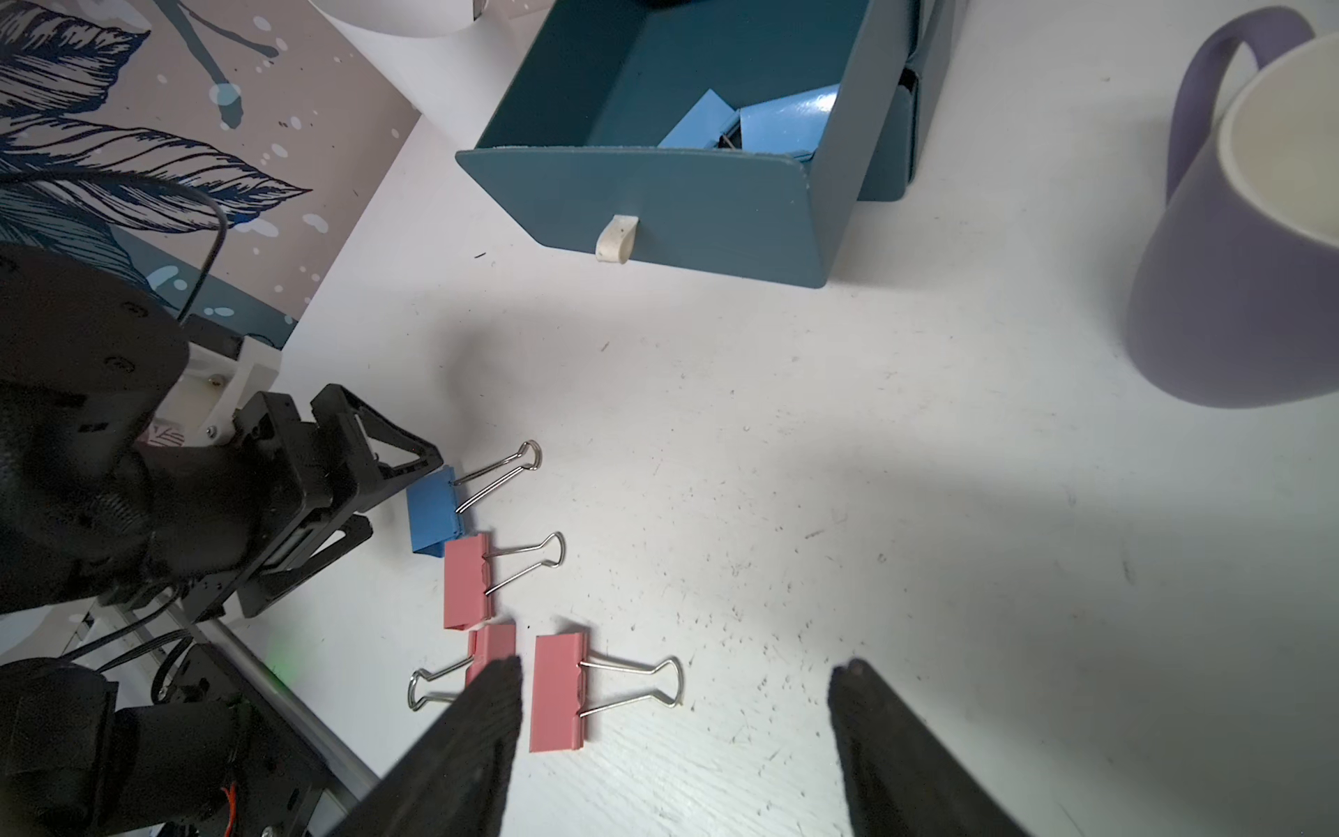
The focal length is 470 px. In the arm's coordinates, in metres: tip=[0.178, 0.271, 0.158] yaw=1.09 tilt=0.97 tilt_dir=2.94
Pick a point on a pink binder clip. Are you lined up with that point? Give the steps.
Pink binder clip: pixel (565, 649)
Going straight down, the gripper lands at: (793, 671)
Error right in the picture: about -0.119 m
Error up in the picture: about 0.008 m
Picture right, in the arm's axes = (cos(yaw), sin(yaw)) = (cos(1.09), sin(1.09)) = (0.462, 0.887)
Picture up, in the arm's axes = (-sin(yaw), cos(yaw)) = (-0.887, 0.462)
Move = error right * picture right + error up * picture up = -0.119 * (0.462, 0.887) + 0.008 * (-0.887, 0.462) = (-0.062, -0.102) m
New position = tip + move = (0.178, 0.271) + (-0.062, -0.102) = (0.116, 0.169) m
Length of the move = sqrt((-0.062)^2 + (-0.102)^2) = 0.119 m
Lined up (within 0.02 m)? 0.119 >= 0.02, so no
